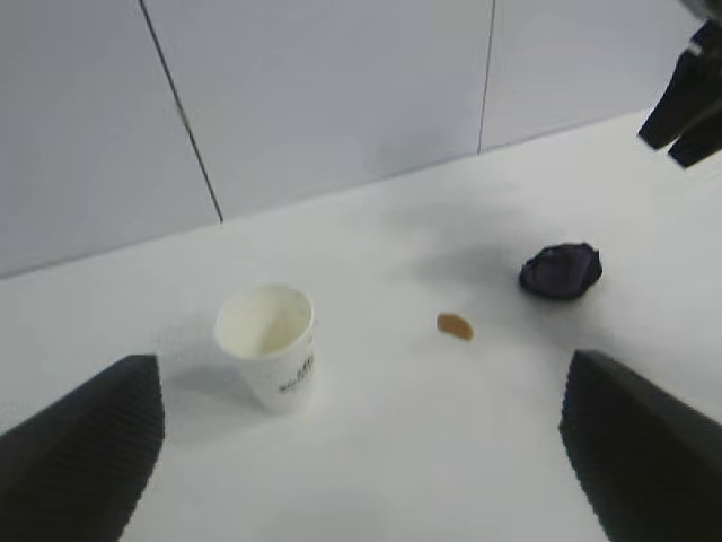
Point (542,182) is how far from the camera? 88.6cm
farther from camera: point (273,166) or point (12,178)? point (273,166)
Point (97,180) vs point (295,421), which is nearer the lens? point (295,421)
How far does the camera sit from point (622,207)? 82.6cm
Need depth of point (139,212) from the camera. 85.8cm
